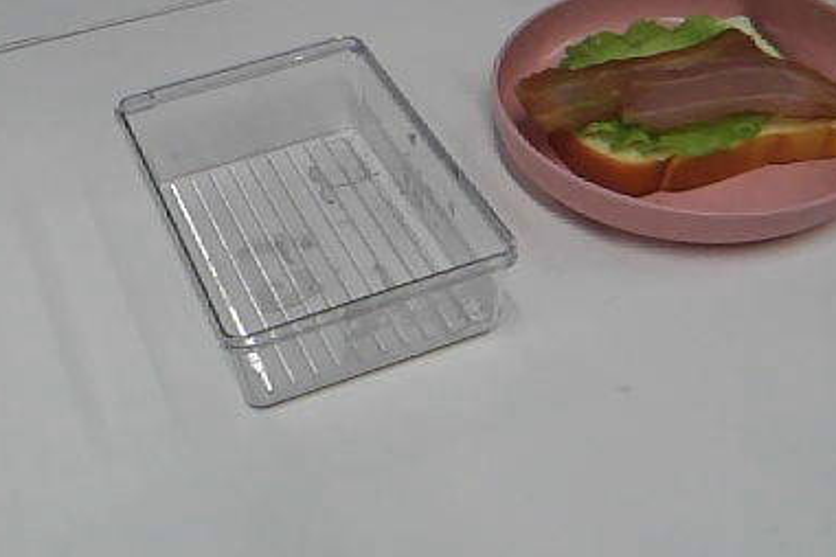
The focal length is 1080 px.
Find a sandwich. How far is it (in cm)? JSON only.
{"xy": [652, 108], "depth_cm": 54.1}
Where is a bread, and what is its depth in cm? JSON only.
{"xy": [637, 174], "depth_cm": 53.5}
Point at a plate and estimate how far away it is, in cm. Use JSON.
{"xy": [780, 200], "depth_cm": 53.7}
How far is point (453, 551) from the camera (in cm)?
41.9
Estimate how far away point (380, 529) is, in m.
0.428
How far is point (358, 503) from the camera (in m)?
0.436
